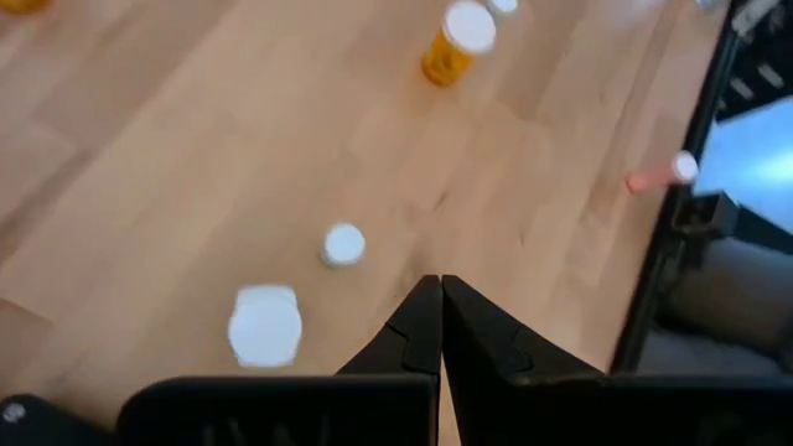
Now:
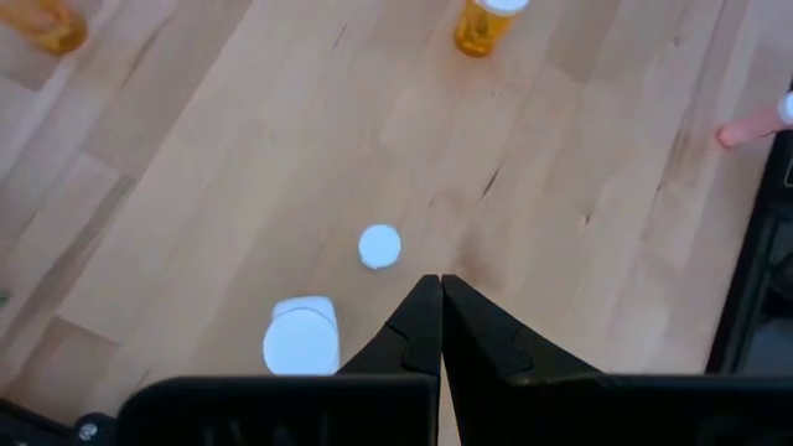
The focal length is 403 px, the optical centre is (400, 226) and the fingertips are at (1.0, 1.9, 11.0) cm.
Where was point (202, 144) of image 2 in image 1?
[170, 130]
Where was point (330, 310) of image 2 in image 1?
[294, 302]
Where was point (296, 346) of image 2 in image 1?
[263, 334]
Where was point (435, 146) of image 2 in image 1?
[397, 160]
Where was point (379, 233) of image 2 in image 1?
[346, 232]
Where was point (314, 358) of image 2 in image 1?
[279, 346]
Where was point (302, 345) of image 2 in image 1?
[269, 333]
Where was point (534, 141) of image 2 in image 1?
[483, 167]
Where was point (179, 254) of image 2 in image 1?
[134, 236]
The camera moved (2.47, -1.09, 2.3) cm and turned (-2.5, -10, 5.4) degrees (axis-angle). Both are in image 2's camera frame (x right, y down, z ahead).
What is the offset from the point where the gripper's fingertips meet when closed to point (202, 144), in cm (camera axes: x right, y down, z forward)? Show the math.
Match in image 1: (170, 130)
Lens distortion: small
Corrected for the turn = (170, 130) rotated by (2.5, 10, -5.4) degrees = (246, 137)
Shift in x = 246 - 202 = 44 px
Pixels from centre = 246 - 400 = -154 px
Depth = (focal length · move right - pixels from centre · move ahead) / shift = (403 · 2.47 - (-154) · 2.3) / 44 = (995.41 - (-354.2)) / 44 = 1349.61 / 44 = 30.7 cm
Right of the camera = (x - centre x) · depth / focal length = (202 - 400) · 30.7 / 403 = -15.1 cm
Down from the camera = (y - centre y) · depth / focal length = (144 - 226) · 30.7 / 403 = -6.2 cm
From the fingertips = (right, down, depth) - fingertips = (-15.1, -6.2, 30.7) - (1.0, 1.9, 11.0) = (-16.1, -8.1, 19.7) cm
Is that point where the fingertips would close? no
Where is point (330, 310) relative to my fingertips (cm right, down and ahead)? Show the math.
Match in image 1: (294, 302)
Lens distortion: small
Corrected for the turn = (294, 302) rotated by (2.5, 10, -5.4) degrees = (373, 288)
Shift in x = 373 - 330 = 43 px
Pixels from centre = 373 - 400 = -27 px
Depth = (focal length · move right - pixels from centre · move ahead) / shift = (403 · 2.47 - (-27) · 2.3) / 43 = (995.41 - (-62.1)) / 43 = 1057.51 / 43 = 24.6 cm
Right of the camera = (x - centre x) · depth / focal length = (330 - 400) · 24.6 / 403 = -4.3 cm
Down from the camera = (y - centre y) · depth / focal length = (310 - 226) · 24.6 / 403 = 5.1 cm
From the fingertips = (right, down, depth) - fingertips = (-4.3, 5.1, 24.6) - (1.0, 1.9, 11.0) = (-5.3, 3.2, 13.6) cm
Is that point where the fingertips would close? no
